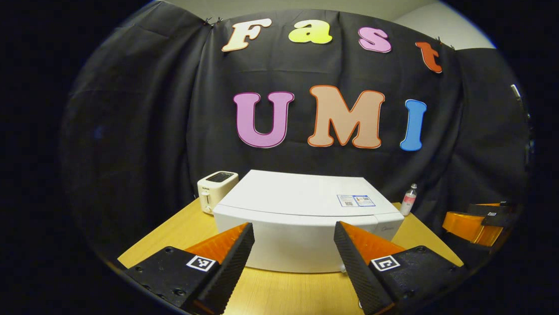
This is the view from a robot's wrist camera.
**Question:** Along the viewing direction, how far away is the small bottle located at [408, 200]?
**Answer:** 51.0 cm

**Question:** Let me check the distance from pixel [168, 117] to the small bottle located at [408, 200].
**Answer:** 125.9 cm

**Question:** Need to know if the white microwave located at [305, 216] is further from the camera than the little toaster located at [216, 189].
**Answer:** no

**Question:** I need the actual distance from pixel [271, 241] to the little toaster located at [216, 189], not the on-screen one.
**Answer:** 39.8 cm

